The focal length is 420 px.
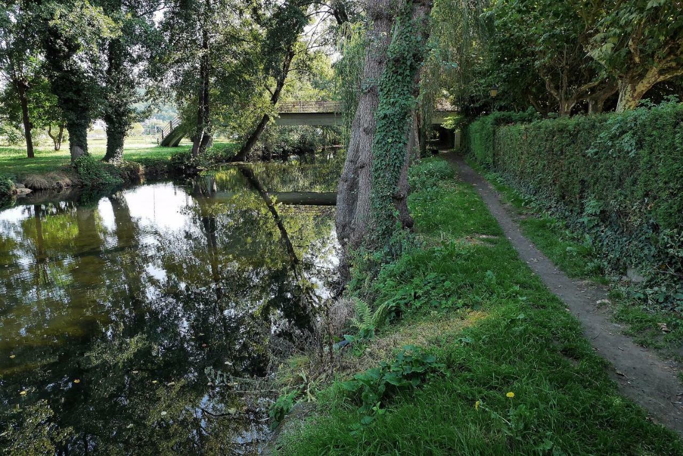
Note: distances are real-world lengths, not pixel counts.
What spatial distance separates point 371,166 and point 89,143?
155 ft

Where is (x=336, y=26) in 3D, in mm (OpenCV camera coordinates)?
(-174, -6902, 14344)

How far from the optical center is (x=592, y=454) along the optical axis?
283 cm

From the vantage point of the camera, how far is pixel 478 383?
145 inches

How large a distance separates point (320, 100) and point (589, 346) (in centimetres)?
4092

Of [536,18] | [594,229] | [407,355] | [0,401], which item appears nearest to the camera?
[407,355]

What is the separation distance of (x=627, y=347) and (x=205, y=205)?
16.6 m

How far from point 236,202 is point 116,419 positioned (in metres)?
14.5

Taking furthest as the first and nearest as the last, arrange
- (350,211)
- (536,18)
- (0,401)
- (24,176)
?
(24,176) → (536,18) → (350,211) → (0,401)

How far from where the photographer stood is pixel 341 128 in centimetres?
1419

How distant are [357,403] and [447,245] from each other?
3920mm

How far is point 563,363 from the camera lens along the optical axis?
3893mm

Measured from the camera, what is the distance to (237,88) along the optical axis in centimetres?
2806

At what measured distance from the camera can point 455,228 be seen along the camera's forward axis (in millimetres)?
9023

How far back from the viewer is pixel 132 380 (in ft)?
18.7

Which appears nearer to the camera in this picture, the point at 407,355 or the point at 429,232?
the point at 407,355

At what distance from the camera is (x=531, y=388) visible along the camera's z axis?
3.45 meters

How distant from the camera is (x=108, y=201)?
19.4 metres

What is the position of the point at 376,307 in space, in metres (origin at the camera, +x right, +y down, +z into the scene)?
(0.52, 1.19, 6.21)

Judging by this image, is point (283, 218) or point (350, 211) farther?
point (283, 218)

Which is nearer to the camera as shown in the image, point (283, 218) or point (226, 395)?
point (226, 395)

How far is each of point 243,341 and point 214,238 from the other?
6.57 meters

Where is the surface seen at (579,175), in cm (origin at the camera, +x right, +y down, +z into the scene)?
(465, -102, 817)
